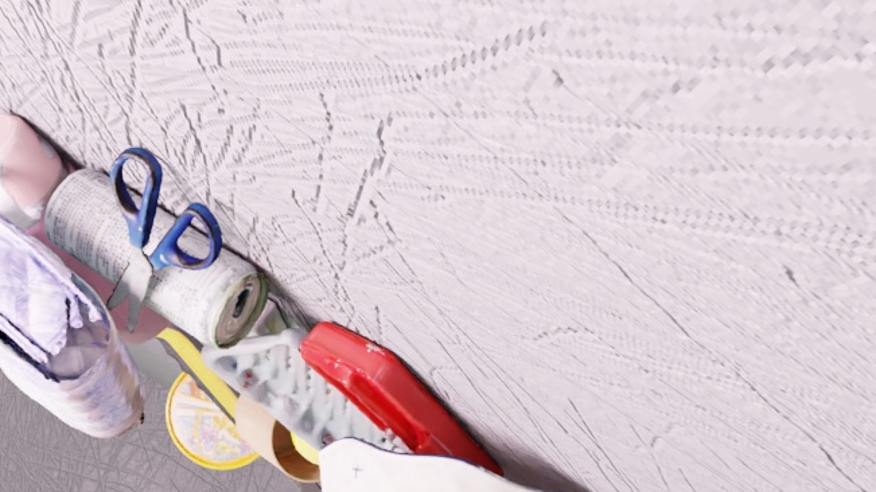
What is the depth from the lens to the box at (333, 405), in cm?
85.3
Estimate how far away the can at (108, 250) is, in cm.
79.2
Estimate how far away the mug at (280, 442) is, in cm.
111.6
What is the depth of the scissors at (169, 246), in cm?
73.0
